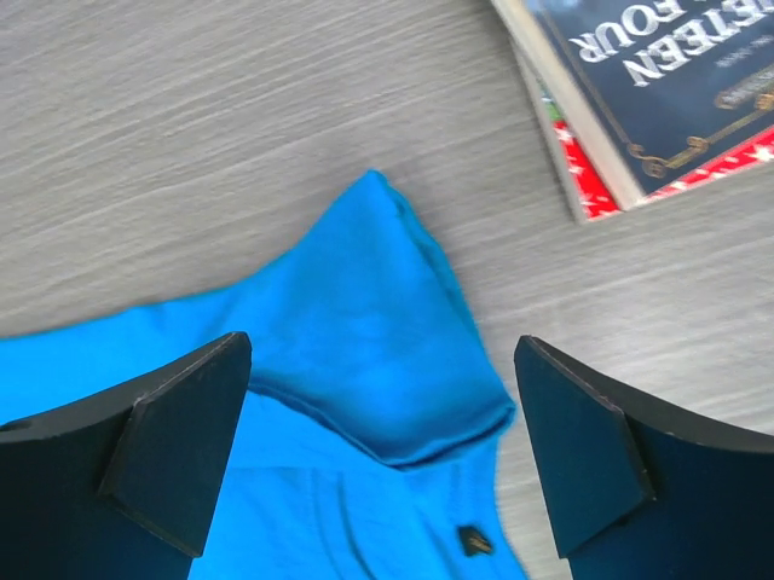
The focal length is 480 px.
Left/right offset of the blue cloth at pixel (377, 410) with respect to the end effector? (in cm)
Answer: left 0.3
Left/right offset of the book at pixel (662, 83) with respect to the end effector? (in cm)
Answer: right 12.1
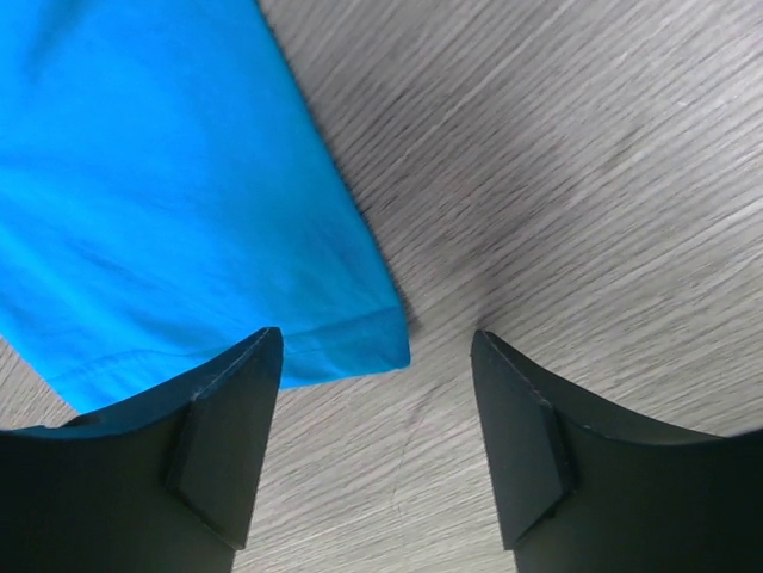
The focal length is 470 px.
Left/right offset of the blue cloth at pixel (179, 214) with respect to the end effector? (in cm)
Answer: left 6.5
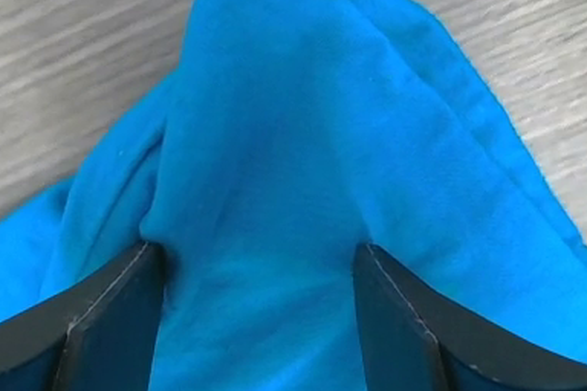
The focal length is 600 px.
Left/right offset of the blue cloth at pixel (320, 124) with respect to the end effector? (in cm)
Answer: right 1.5
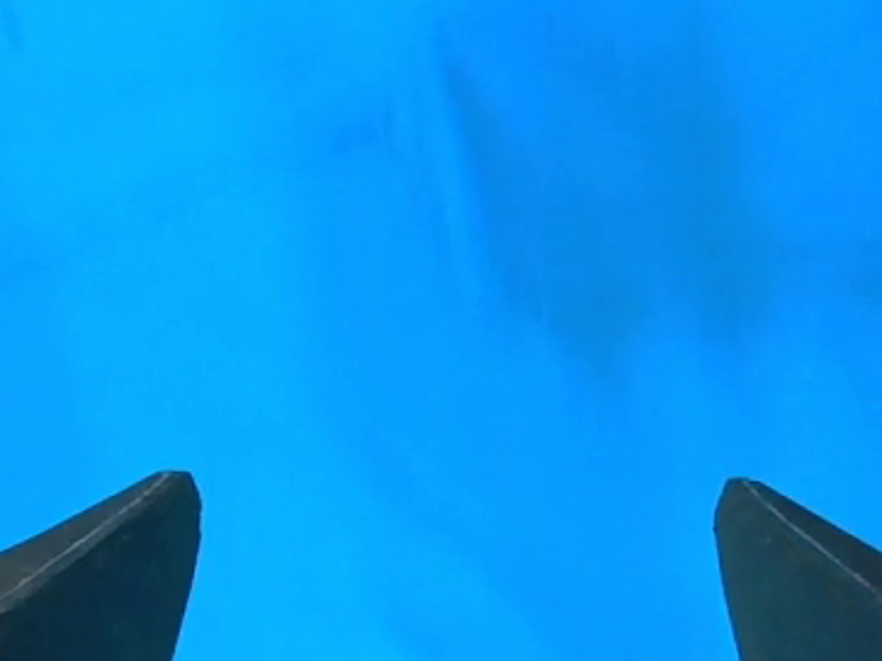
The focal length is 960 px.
Left/right offset of the blue cloth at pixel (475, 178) with respect to the end effector? (in cm)
Answer: right 0.4
